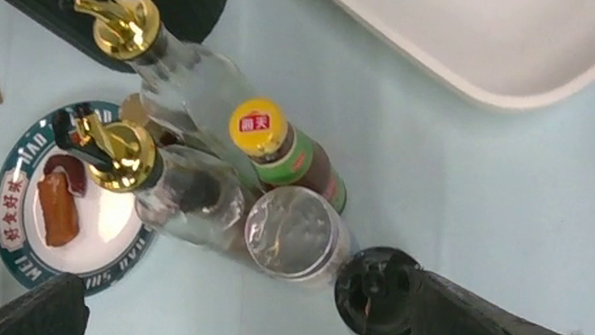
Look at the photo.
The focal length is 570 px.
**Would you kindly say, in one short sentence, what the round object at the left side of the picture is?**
It is a plate with some food items on it.

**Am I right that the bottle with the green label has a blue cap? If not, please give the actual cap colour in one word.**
Yellow

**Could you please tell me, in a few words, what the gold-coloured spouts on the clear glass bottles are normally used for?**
Pouring liquids neatly

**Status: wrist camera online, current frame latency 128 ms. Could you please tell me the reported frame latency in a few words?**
128 ms

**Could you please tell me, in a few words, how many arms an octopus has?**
Eight arms

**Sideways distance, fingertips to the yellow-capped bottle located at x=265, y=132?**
1.1 centimetres right.

